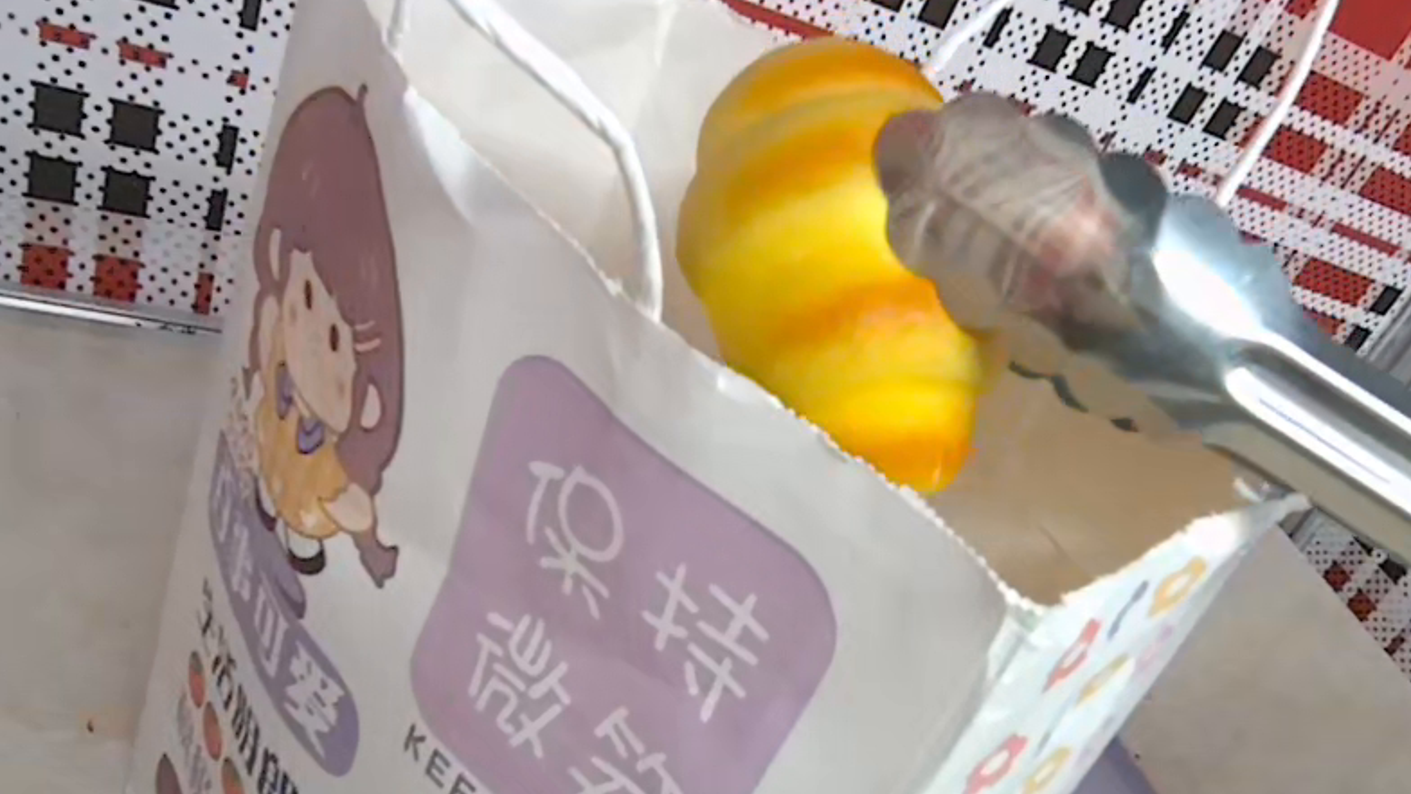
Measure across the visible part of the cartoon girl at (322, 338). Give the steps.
Physical size ≈ 9.1 cm
Opposite edges: (312, 572), (334, 90)
Size in the image = √((334 − 312)² + (572 − 90)²) = 483 px
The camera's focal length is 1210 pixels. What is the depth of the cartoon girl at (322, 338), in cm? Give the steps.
Depth = focal length × physical size / size in the image = 1210 × 9.1 / 483 = 22.8 cm
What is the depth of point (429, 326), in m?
0.214
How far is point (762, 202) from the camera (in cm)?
22.4
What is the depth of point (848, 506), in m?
0.179
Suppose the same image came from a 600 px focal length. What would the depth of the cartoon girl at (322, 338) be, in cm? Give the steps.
Depth = focal length × physical size / size in the image = 600 × 9.1 / 483 = 11.3 cm
